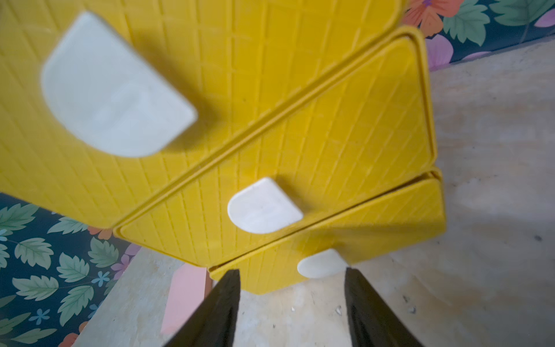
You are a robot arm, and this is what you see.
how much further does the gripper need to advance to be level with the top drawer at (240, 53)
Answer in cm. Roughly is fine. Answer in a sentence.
Only counting the approach direction, the top drawer at (240, 53) is forward of the fingertip plane by 1 cm.
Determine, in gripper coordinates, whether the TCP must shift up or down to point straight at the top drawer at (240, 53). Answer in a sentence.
In the tool frame, the vertical direction toward the top drawer at (240, 53) is up.
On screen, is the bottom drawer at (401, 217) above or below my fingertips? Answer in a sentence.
In the 2D image, the bottom drawer at (401, 217) is above the fingertips.
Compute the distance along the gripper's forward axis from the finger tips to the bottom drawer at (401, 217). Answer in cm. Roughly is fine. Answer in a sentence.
Along where the gripper points, the separation between its tips and the bottom drawer at (401, 217) is 4 cm.
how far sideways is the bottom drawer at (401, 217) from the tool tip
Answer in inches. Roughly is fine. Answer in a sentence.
Seen from the wrist camera, the bottom drawer at (401, 217) is offset from the fingertips by 3 in to the right.
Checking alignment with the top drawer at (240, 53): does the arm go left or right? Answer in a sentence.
In the photo, the top drawer at (240, 53) is found to the left of the gripper.
